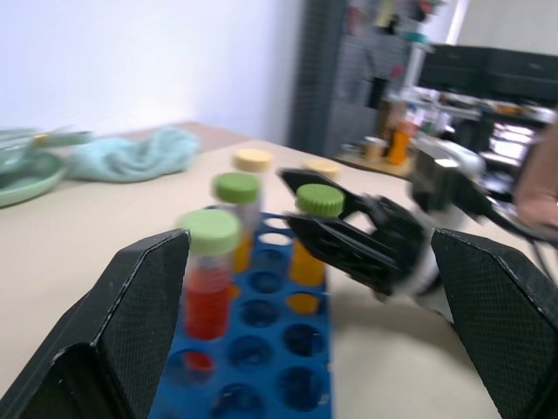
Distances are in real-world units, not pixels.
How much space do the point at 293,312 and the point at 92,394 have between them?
191 mm

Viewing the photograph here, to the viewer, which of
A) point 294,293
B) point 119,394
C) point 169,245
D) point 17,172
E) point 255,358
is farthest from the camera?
point 17,172

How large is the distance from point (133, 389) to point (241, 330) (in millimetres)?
159

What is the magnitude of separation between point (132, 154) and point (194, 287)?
0.40 m

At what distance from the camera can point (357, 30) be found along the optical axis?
1.15m

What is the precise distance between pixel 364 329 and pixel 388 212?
10.5 cm

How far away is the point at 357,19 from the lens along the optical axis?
111.4 cm

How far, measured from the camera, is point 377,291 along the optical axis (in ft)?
0.77

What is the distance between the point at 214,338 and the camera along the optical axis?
0.21 meters

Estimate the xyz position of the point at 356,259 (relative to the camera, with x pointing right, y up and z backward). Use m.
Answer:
(0.048, -0.029, -0.214)

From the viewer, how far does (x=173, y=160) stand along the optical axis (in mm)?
547

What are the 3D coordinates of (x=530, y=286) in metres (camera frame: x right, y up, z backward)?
(0.048, -0.014, -0.064)

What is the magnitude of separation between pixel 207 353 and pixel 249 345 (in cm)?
2.7

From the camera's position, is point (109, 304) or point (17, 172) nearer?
point (109, 304)

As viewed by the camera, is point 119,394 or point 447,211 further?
point 447,211

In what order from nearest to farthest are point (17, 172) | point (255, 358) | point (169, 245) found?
point (169, 245) < point (255, 358) < point (17, 172)

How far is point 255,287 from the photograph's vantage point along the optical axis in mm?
267

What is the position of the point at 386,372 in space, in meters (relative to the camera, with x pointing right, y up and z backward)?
(0.080, -0.119, -0.254)

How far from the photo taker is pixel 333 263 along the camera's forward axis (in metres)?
0.22

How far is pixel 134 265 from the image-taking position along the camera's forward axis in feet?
0.23

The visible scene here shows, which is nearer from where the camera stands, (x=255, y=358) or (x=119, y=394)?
(x=119, y=394)

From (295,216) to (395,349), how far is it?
0.492 ft

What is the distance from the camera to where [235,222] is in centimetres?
19.5
